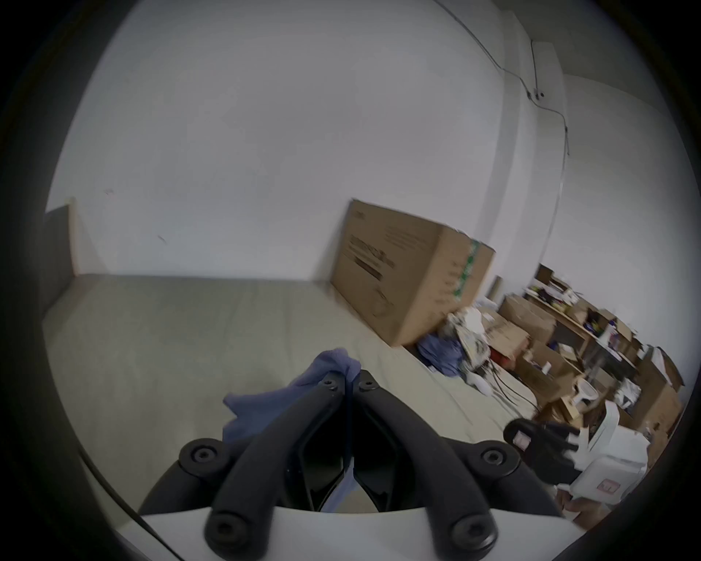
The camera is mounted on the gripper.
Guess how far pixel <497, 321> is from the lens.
I'd estimate 120.7 centimetres.
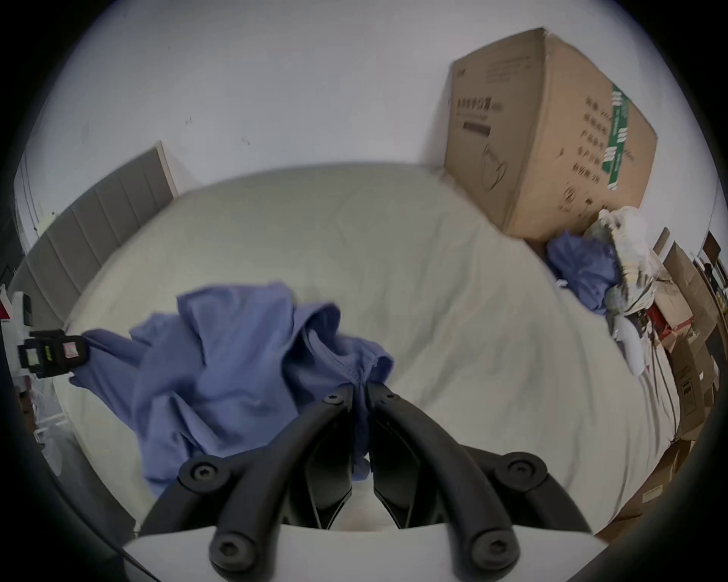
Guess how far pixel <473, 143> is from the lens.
I'd estimate 53.7 centimetres.
